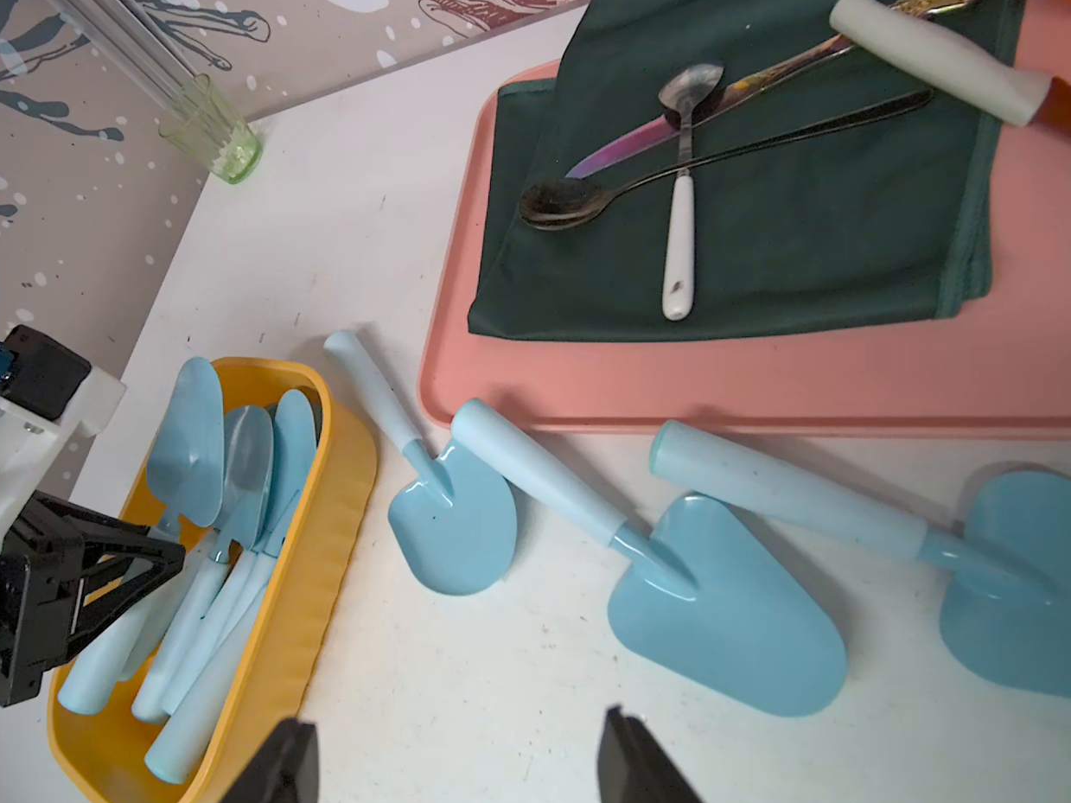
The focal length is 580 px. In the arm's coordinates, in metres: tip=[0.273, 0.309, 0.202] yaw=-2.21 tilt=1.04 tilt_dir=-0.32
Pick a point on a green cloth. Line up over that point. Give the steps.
Green cloth: at (843, 226)
Going straight down, the gripper lands at: (675, 751)
Error right in the image ≈ 0.116 m
Error up in the image ≈ 0.209 m
Image right, in the arm's axes = (cos(yaw), sin(yaw)) = (cos(-2.21), sin(-2.21)) = (-0.597, -0.803)
Image up, in the arm's axes = (-sin(yaw), cos(yaw)) = (0.803, -0.597)
Move = error right · image right + error up · image up = 0.116 · (-0.597, -0.803) + 0.209 · (0.803, -0.597) = (0.099, -0.218) m
Goal = tip + move = (0.273, 0.309) + (0.099, -0.218) = (0.372, 0.091) m
Length of the move = √(0.099² + (-0.218)²) = 0.239 m
Lined up before moving (within 0.02 m)? 0.239 ≥ 0.02, so no
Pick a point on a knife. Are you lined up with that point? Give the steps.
Knife: at (1028, 97)
Going straight down, the gripper lands at: (675, 751)
Error right in the image ≈ 0.193 m
Error up in the image ≈ 0.235 m
Image right, in the arm's axes = (cos(yaw), sin(yaw)) = (cos(-2.21), sin(-2.21)) = (-0.597, -0.803)
Image up, in the arm's axes = (-sin(yaw), cos(yaw)) = (0.803, -0.597)
Move = error right · image right + error up · image up = 0.193 · (-0.597, -0.803) + 0.235 · (0.803, -0.597) = (0.073, -0.295) m
Goal = tip + move = (0.273, 0.309) + (0.073, -0.295) = (0.346, 0.014) m
Length of the move = √(0.073² + (-0.295)²) = 0.304 m
Lined up (within 0.02 m)? 0.304 ≥ 0.02, so no
